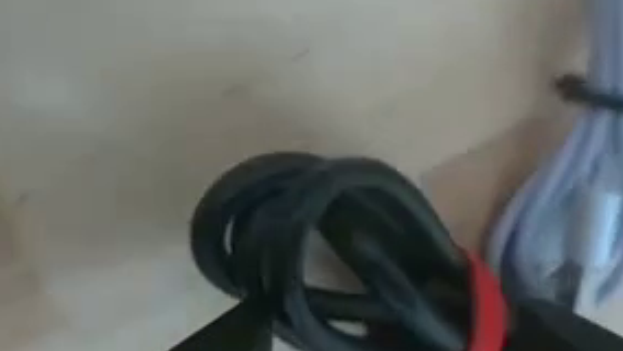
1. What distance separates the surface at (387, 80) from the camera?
Approximately 139 mm.
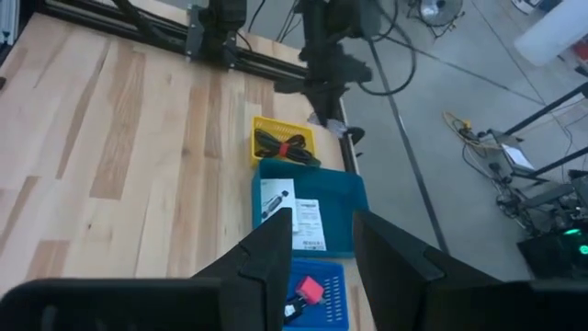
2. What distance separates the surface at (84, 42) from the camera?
Approximately 633 mm.
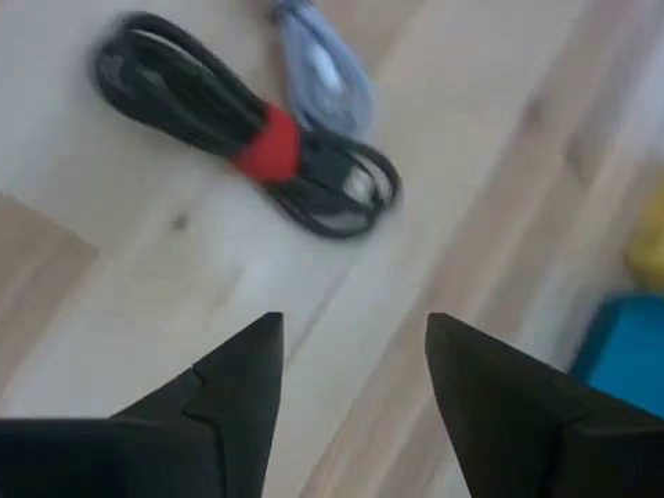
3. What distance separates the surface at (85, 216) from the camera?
Approximately 160 mm.
